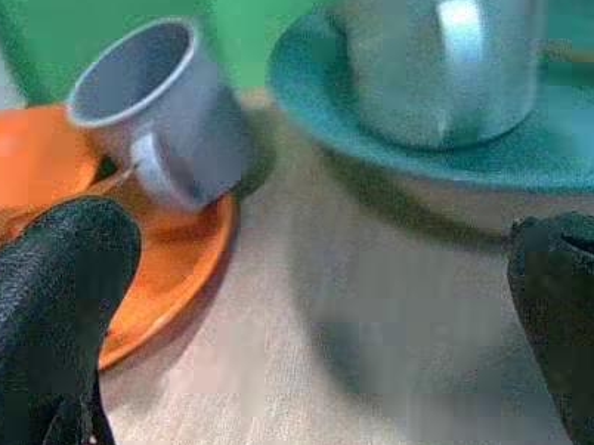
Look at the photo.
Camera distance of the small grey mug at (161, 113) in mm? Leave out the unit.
267
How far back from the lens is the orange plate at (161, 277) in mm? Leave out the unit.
287
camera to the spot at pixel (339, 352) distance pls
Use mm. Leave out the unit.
243
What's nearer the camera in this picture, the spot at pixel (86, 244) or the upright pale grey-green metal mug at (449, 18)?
spot at pixel (86, 244)
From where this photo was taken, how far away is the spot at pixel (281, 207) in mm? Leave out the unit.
322
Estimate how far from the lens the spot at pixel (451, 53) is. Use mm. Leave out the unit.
197
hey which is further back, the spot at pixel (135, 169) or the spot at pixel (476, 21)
spot at pixel (135, 169)
